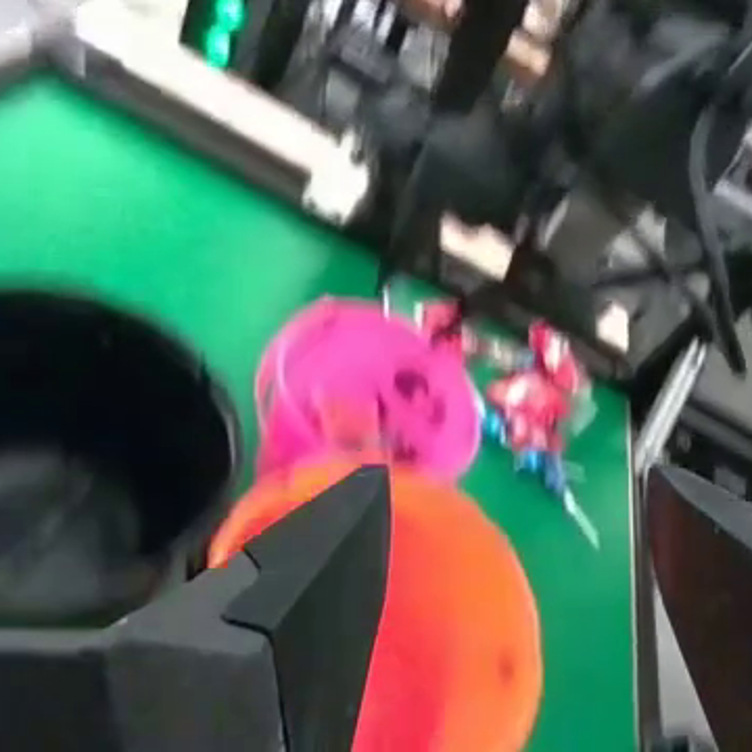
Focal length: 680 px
How deep is the pink bucket at pixel <362, 389> relative to the fingertips, in the gripper's pointing direction? Answer in mm. Format: JSON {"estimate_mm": 407}
how far up or down should you move the gripper, in its own frame, to line up on the orange bucket at pixel <454, 665>? Answer in mm. Format: JSON Positive means down. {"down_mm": 240}
Would the gripper have to move left or right to meet the pink bucket at pixel <362, 389>? Format: JSON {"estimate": "left"}
How far forward, along the gripper's axis, is the black bucket at pixel <17, 427> from the tips of the jaws? Answer in mm. Format: JSON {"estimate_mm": 266}
